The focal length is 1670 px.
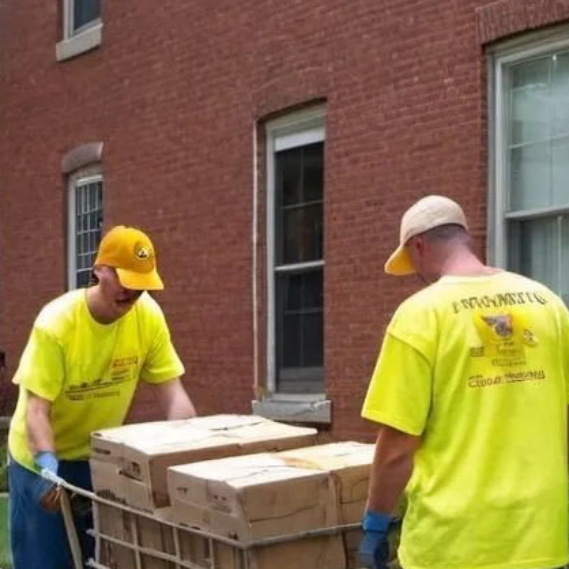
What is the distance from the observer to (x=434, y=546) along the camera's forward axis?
4755mm

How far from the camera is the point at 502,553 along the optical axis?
473 cm

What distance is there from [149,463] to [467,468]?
1170mm

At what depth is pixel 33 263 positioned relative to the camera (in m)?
19.3

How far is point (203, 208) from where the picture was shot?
15.8m

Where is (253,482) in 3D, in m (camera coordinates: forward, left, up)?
(5.04, 0.09, -0.60)

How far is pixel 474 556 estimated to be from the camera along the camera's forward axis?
4.72 metres

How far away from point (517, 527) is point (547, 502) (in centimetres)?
13

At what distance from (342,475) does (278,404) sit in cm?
931

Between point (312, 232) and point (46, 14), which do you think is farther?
point (46, 14)

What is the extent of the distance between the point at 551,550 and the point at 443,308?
77 centimetres

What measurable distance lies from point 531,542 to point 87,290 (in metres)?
2.28

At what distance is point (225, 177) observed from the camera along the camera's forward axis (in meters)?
15.5

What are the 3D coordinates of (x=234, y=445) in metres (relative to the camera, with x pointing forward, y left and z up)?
(5.52, 0.17, -0.54)

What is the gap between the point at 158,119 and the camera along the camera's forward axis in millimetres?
16716

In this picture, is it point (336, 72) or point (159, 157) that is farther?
point (159, 157)

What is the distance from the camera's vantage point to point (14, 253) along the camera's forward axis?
1971cm

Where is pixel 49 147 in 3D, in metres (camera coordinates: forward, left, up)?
(19.00, 2.66, 1.55)

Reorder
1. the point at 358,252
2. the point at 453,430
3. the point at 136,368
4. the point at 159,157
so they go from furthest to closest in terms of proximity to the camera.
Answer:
the point at 159,157 > the point at 358,252 > the point at 136,368 > the point at 453,430

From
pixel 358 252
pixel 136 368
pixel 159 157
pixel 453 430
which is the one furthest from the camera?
pixel 159 157

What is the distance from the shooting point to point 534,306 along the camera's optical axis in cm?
489

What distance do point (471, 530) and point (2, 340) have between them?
15.9 meters

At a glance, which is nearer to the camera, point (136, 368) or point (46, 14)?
point (136, 368)
